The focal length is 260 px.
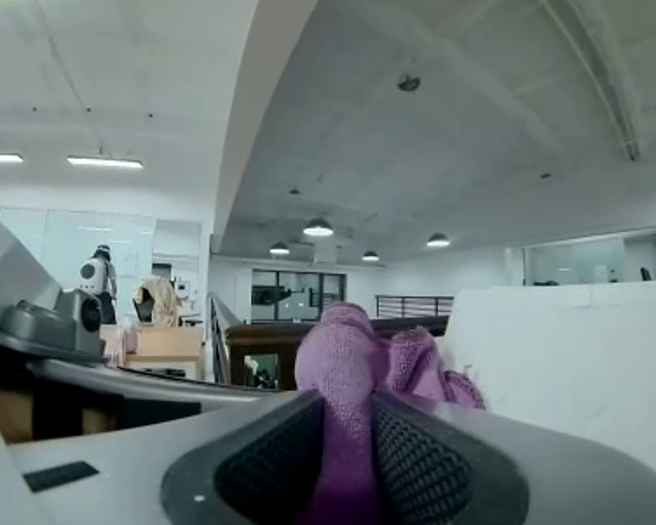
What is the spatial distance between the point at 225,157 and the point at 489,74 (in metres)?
3.102

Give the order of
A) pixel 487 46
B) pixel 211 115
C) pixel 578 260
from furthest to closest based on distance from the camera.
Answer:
pixel 578 260
pixel 211 115
pixel 487 46

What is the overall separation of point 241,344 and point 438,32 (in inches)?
124.74

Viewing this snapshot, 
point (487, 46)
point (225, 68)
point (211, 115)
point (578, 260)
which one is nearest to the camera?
point (487, 46)

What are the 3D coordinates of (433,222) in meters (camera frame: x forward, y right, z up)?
(7.098, 3.002, 1.153)

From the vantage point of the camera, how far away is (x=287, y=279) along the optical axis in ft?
24.973

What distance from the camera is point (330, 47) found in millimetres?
2372

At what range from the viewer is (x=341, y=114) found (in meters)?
3.521

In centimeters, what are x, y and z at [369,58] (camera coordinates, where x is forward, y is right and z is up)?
(247.4, 43.0, 228.0)

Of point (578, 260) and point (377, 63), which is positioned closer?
point (377, 63)

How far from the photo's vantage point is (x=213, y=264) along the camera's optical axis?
731.7 centimetres

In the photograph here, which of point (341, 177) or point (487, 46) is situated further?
point (341, 177)

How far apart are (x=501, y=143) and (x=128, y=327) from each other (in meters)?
5.333

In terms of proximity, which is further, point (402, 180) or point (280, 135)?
point (402, 180)

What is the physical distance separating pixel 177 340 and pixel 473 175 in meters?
5.838

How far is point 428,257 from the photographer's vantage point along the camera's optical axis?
7.423 meters

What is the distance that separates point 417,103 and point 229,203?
2.841m

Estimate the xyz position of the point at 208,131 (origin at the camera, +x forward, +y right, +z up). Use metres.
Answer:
(4.069, -2.071, 2.242)

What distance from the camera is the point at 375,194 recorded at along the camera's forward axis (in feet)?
20.558

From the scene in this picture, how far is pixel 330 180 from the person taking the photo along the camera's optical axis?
18.582 feet

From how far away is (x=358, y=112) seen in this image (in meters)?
3.463

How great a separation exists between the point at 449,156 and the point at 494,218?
7.615ft

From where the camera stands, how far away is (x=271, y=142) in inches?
167.01
